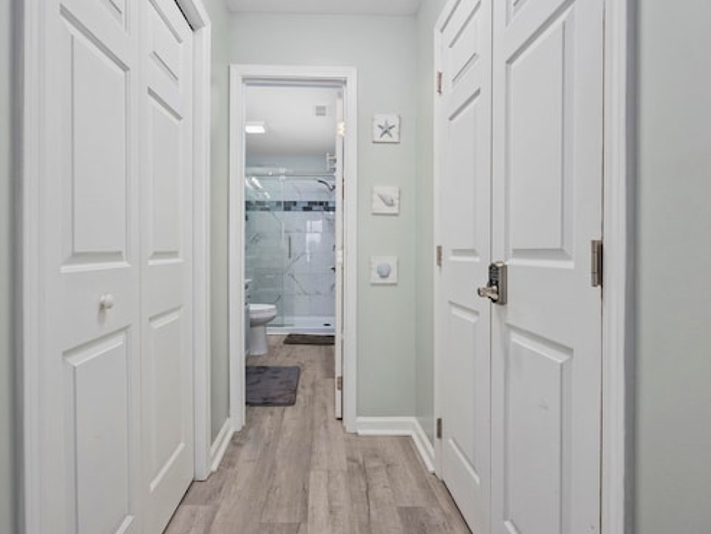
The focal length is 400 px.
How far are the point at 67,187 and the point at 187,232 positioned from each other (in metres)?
0.83

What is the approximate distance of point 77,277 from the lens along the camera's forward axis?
87 centimetres

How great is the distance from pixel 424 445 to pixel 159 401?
1.38m

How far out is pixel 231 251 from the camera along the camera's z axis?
2.26 metres

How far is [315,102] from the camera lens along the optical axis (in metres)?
3.85

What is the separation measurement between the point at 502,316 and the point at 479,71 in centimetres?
86

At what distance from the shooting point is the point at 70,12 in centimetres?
81

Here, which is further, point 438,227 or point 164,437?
point 438,227

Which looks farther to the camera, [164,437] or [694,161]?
[164,437]

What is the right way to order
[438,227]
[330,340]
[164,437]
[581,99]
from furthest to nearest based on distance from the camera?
1. [330,340]
2. [438,227]
3. [164,437]
4. [581,99]

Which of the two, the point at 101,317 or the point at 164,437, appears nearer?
the point at 101,317

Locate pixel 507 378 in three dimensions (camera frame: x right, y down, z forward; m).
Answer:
(0.46, 0.34, 1.31)

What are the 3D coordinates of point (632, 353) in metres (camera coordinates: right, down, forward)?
(0.50, 0.16, 0.80)

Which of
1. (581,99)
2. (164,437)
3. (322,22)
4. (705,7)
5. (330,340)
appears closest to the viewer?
(705,7)

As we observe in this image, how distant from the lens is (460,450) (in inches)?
67.4

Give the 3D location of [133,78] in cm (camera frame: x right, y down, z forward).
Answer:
(-67, -57, 115)

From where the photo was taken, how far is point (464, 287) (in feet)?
5.36

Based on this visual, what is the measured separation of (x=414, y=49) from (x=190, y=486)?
8.48 feet

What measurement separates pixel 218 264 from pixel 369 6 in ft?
5.59

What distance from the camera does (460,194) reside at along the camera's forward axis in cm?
167

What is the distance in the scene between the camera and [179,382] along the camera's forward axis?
162 cm

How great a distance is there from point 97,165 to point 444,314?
1.47m

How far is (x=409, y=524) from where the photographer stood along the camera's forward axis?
1.60 meters
